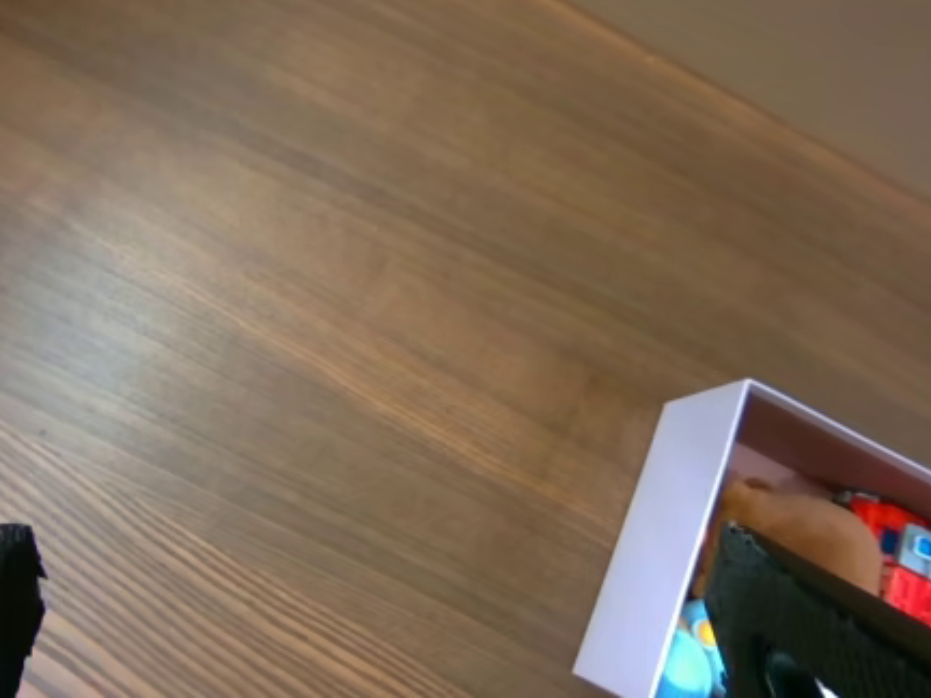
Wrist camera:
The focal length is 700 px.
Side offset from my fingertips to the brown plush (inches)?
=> It comes to 10 inches to the right.
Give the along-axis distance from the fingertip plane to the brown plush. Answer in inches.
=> 9 inches from the fingertips.
